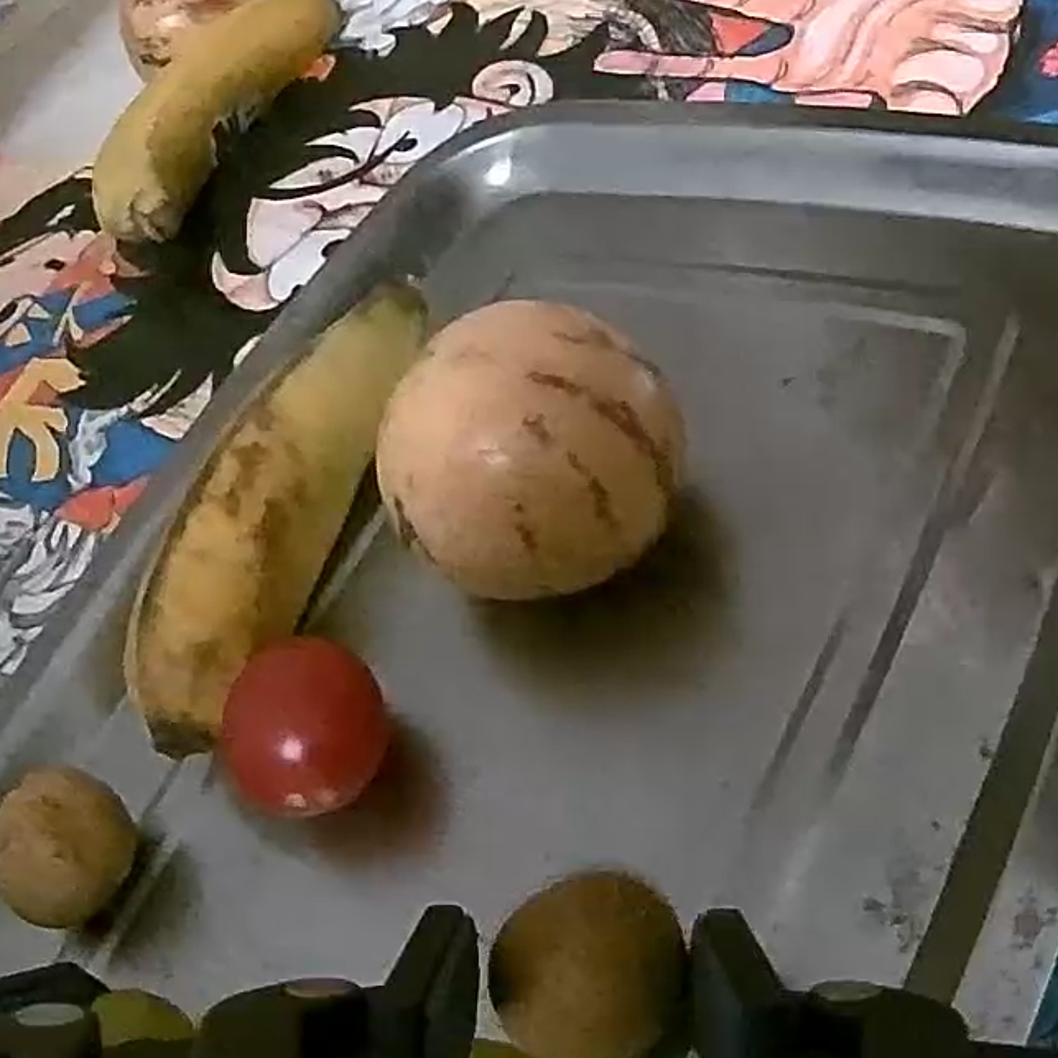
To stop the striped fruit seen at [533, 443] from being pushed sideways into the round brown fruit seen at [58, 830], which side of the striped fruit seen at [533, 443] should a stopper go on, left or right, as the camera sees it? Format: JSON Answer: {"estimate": "left"}
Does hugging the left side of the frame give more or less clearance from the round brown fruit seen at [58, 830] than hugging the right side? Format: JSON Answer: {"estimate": "less"}
